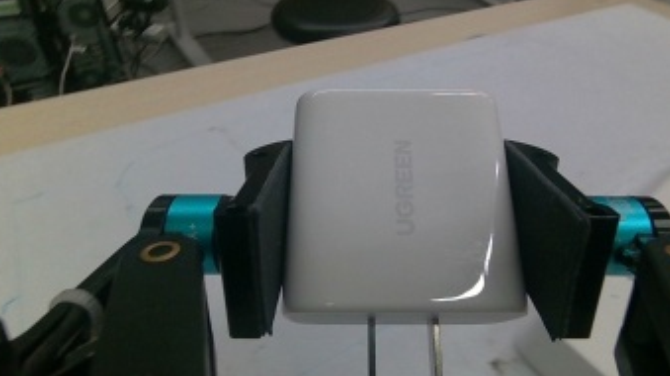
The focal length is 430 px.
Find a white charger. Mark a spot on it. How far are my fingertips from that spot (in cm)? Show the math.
Where the fingertips would meet: pixel (396, 177), depth: about 11.2 cm
White charger: pixel (402, 242), depth: about 8.5 cm
Ahead = object depth - fingertip depth = 8.5 - 11.2 = -2.7 cm
Right of the fingertips: about -0.1 cm
Down from the fingertips: about 1.2 cm
Distance = sqrt(ahead^2 + right^2 + down^2) = sqrt((-2.7)^2 + (-0.1)^2 + 1.2^2) = 3.0 cm
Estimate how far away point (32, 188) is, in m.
0.243
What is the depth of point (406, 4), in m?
2.272
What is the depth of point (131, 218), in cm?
23.3
